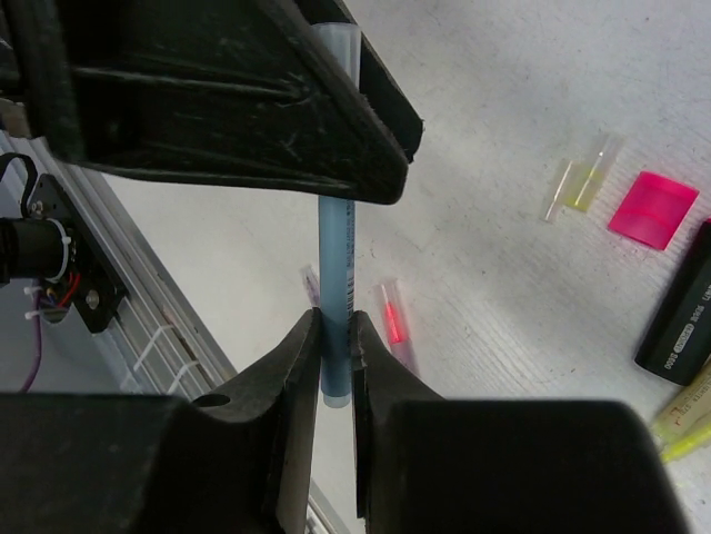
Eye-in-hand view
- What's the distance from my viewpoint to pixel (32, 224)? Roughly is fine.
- 430 mm
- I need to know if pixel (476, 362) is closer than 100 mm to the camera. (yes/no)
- No
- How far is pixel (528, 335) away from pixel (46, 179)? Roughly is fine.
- 531 mm
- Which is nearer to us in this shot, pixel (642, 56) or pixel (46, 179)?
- Pixel (642, 56)
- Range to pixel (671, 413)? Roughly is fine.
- 203 mm
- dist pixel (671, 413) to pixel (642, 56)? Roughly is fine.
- 174 mm
